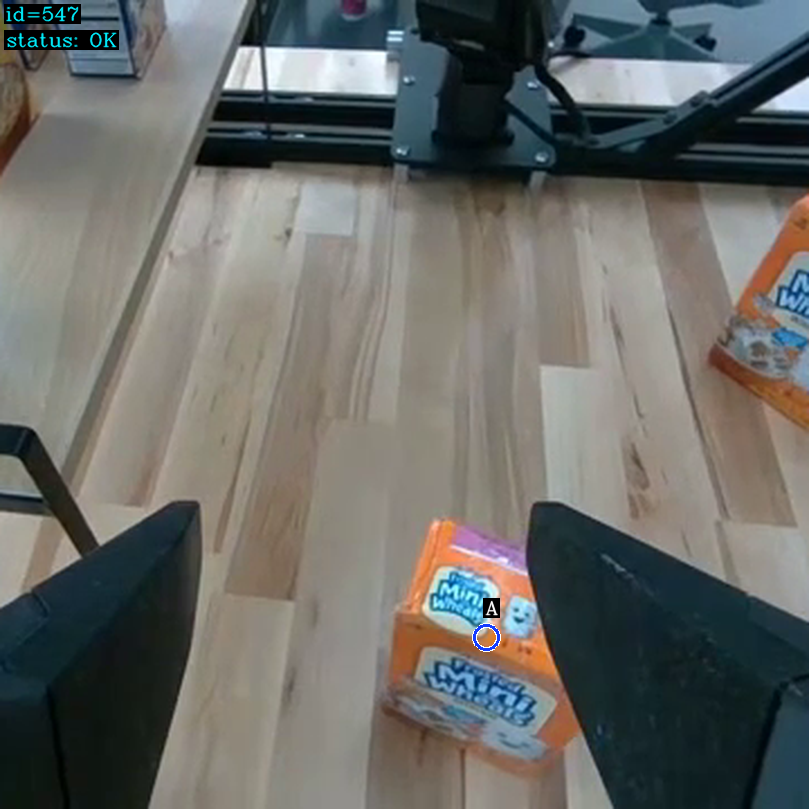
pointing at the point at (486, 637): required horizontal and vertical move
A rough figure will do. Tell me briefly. 5 centimeters right and 10 centimeters down in the tool frame.
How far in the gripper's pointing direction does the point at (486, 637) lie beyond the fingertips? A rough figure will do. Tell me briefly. 10 centimeters forward.
